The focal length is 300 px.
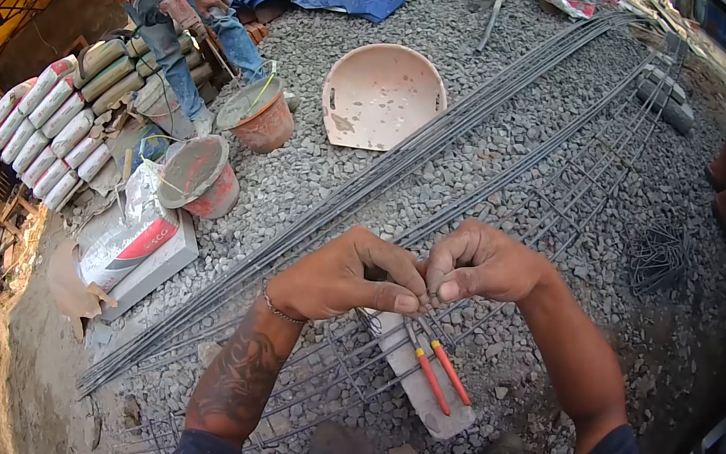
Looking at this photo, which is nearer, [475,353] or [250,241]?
[475,353]

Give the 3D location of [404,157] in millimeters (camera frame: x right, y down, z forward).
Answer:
(124, -204, 866)

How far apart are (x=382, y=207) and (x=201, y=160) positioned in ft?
2.133

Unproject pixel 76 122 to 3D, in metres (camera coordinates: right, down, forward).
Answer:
(-1.521, -0.547, 0.970)

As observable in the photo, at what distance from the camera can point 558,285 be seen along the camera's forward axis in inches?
9.03

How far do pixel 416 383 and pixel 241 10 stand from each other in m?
1.735

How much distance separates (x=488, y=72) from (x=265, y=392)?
122.8 centimetres

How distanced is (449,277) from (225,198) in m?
0.867

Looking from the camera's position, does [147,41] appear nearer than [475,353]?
No

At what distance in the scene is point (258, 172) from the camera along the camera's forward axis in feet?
3.224

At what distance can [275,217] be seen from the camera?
0.882 m

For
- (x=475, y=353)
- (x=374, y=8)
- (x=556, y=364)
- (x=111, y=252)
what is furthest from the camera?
(x=374, y=8)

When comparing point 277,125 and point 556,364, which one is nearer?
point 556,364

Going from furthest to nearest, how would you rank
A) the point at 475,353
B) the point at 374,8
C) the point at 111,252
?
the point at 374,8, the point at 111,252, the point at 475,353

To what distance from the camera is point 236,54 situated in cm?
94.5

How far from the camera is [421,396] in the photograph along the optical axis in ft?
1.384

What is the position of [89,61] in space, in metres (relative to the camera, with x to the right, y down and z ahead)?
(-1.381, -0.844, 0.858)

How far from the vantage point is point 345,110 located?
1.002 m

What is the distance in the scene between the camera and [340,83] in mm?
985

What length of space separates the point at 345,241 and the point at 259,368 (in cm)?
15.0

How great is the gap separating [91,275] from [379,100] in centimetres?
121.7

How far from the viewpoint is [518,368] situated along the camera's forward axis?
22.26 inches

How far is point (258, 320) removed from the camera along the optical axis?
0.244 metres
